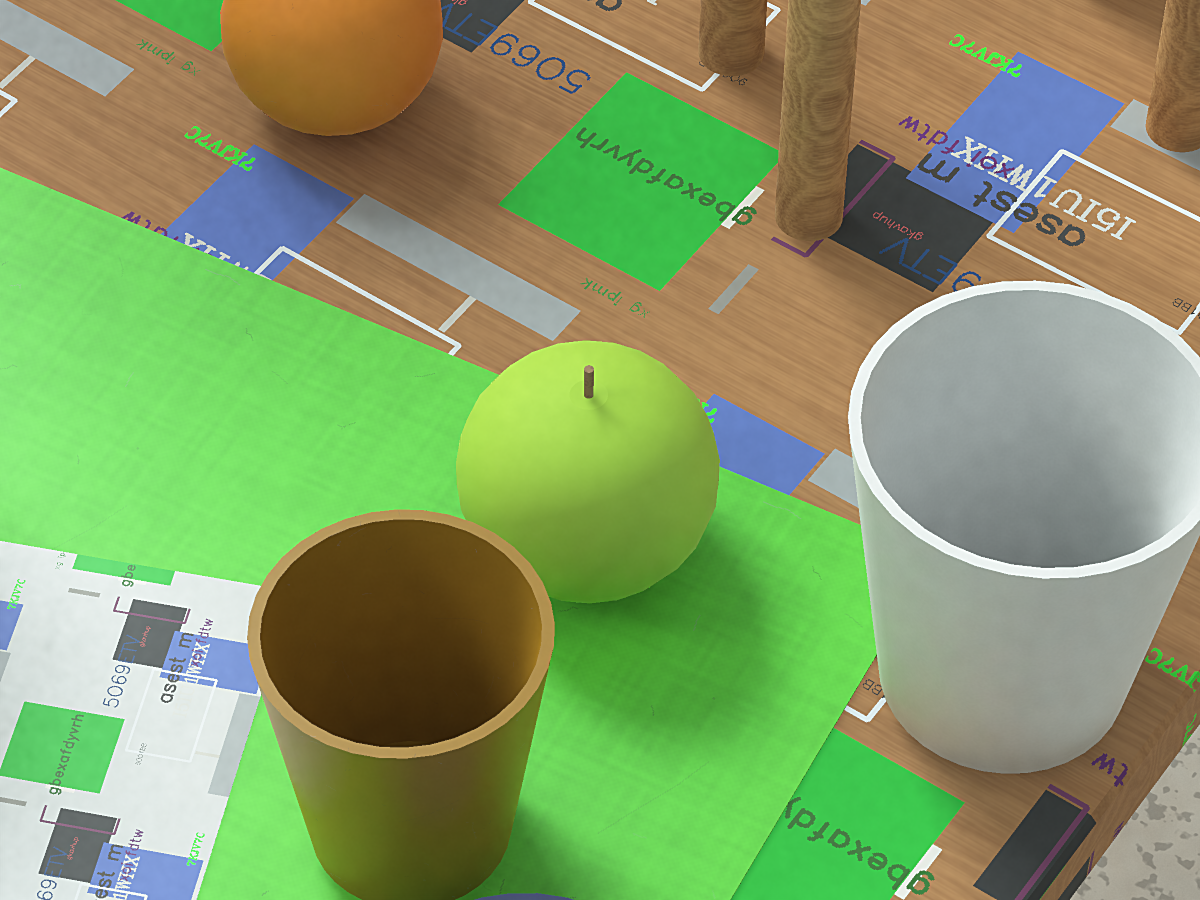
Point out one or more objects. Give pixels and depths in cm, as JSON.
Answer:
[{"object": "cup", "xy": [404, 676], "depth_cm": 100.0}]

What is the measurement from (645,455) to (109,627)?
0.150 metres

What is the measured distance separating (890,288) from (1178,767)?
864mm

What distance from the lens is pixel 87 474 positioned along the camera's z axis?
1074mm

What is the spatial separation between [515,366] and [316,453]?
0.077 m

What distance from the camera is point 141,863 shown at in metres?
0.997

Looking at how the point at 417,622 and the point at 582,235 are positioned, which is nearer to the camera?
the point at 417,622

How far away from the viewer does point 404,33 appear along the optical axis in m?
1.117

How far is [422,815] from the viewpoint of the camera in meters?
0.945

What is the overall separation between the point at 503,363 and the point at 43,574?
0.140 meters

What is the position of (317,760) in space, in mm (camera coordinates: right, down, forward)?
(-66, 72, 932)

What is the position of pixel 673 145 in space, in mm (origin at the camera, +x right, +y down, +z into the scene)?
(21, -87, 1151)

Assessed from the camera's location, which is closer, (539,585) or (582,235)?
(539,585)

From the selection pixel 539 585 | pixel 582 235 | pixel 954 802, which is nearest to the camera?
pixel 539 585

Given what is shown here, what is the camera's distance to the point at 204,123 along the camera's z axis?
1155 millimetres

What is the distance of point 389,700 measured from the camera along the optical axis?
100.5cm

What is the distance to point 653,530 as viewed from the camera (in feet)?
3.314

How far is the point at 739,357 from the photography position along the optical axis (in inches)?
43.39
